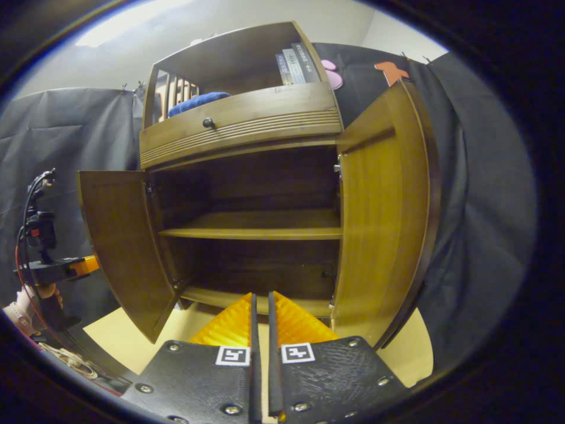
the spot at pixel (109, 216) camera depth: 27.1 centimetres
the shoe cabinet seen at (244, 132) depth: 33.9 centimetres
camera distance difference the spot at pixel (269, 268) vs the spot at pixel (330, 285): 14.2 centimetres
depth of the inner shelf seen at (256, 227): 49.5 centimetres
